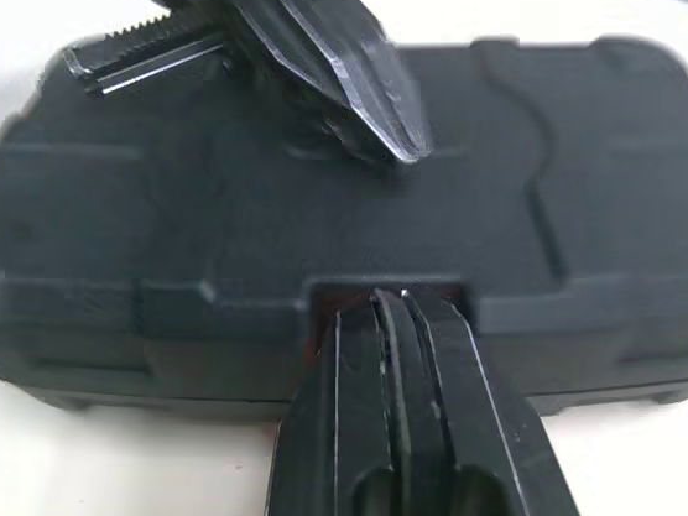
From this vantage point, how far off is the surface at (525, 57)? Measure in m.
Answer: 0.177m
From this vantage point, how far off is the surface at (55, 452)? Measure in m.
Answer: 0.152m
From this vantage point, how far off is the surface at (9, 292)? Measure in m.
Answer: 0.115m
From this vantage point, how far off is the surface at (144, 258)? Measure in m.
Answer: 0.117m
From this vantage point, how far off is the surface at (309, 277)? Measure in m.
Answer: 0.111m
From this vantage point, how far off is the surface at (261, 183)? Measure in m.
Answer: 0.130m
